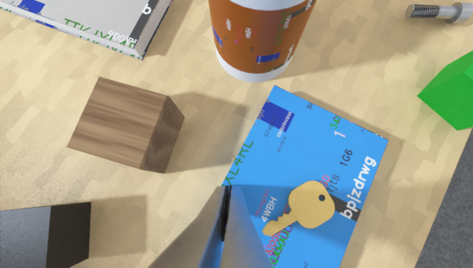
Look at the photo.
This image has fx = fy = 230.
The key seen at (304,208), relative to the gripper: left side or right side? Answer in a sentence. Compared with the jaws, the key seen at (304,208) is off to the right.
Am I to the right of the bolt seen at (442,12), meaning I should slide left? No.
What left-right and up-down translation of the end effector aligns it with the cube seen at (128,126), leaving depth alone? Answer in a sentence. Lining up the fingers on the cube seen at (128,126) means moving them 5.5 centimeters left and 4.2 centimeters up.
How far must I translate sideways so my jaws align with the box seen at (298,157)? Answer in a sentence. The left/right displacement of the box seen at (298,157) relative to the tool tip is 4.4 centimeters right.
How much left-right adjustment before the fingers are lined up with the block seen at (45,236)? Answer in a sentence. The side-to-side move that centers the gripper on the block seen at (45,236) is 9.7 centimeters left.
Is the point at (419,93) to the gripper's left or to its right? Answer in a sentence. Compared with the jaws, the point at (419,93) is off to the right.
